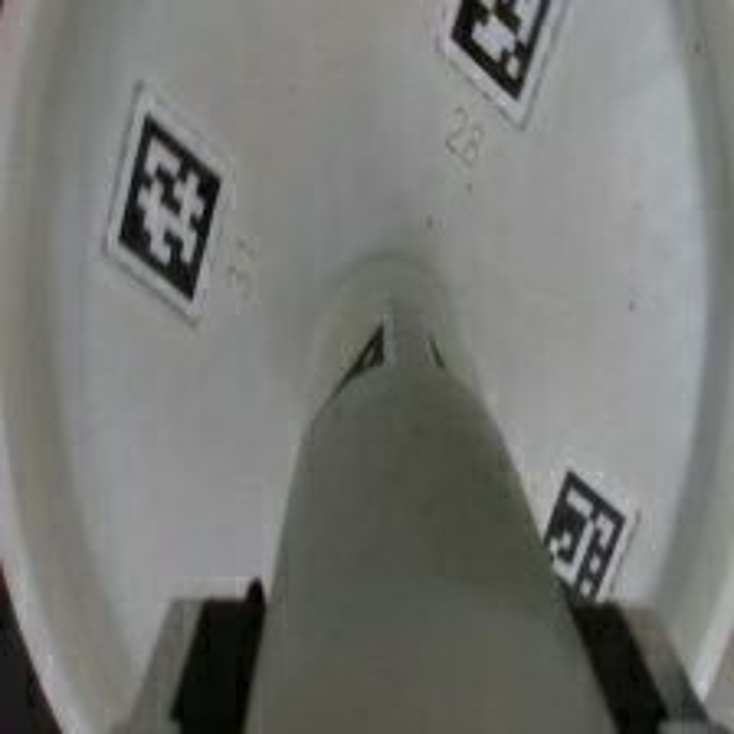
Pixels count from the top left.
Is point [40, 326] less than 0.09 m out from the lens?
No.
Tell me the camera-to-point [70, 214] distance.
About 0.144 m.
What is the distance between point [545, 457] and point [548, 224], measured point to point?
About 0.041 m.
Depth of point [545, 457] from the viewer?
About 0.161 m.
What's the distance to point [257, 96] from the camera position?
About 0.143 m.
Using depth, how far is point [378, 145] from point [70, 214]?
About 0.086 m.
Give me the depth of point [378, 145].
About 0.146 m.
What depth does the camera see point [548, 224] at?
About 0.150 m.
